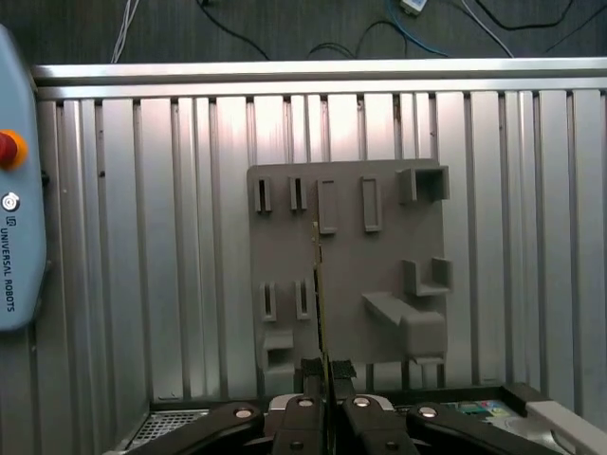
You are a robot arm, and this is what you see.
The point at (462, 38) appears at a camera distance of 1.255 meters.
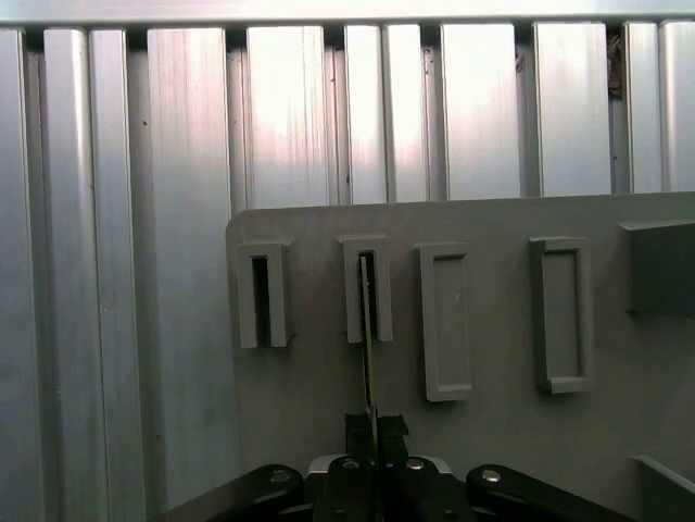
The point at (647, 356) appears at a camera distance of 0.173 meters.
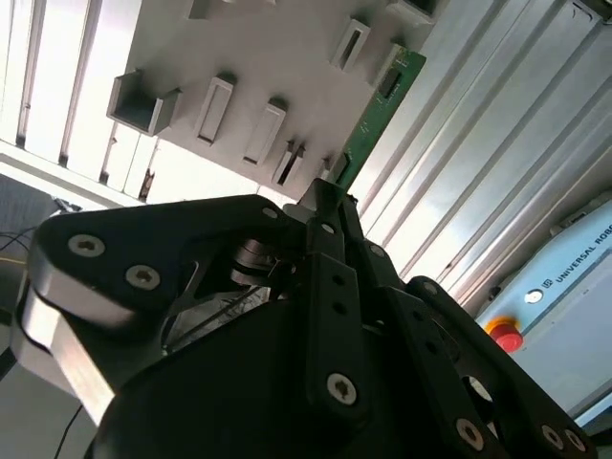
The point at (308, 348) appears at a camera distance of 0.071 meters.
